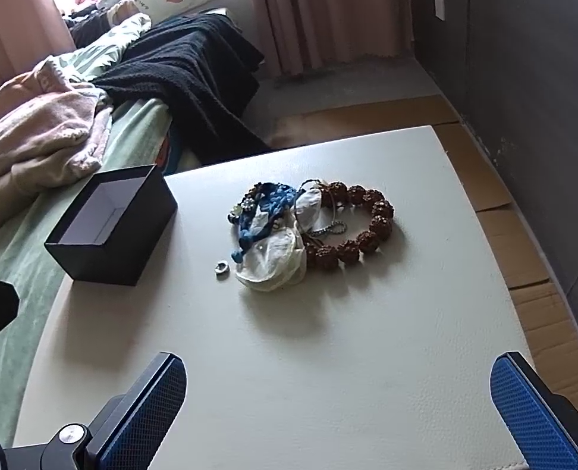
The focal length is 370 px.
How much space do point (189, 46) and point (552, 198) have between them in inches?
40.64

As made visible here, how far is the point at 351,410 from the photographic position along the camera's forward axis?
207 mm

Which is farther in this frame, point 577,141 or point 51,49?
point 51,49

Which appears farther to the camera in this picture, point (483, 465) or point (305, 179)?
point (305, 179)

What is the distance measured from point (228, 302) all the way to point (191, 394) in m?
0.081

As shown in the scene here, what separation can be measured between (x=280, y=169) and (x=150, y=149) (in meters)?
0.381

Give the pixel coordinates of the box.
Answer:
(114, 223)

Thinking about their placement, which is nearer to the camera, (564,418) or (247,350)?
(564,418)

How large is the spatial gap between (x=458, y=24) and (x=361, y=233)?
1058mm

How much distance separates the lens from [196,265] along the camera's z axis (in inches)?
13.07

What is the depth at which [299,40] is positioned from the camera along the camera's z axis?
149.1 cm

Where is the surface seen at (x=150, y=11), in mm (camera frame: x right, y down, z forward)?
(-703, -1076, 1454)

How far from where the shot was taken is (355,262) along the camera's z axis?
0.287 m

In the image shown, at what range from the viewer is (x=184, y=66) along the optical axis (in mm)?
852

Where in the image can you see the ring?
[221,266]

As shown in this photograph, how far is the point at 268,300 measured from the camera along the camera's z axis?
0.285 meters

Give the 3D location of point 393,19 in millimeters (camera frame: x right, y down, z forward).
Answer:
(436, -977, 1402)

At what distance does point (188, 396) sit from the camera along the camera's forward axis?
0.242 metres

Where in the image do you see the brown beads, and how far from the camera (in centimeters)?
(361, 226), 31.3 centimeters

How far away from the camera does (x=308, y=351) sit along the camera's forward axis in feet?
0.803
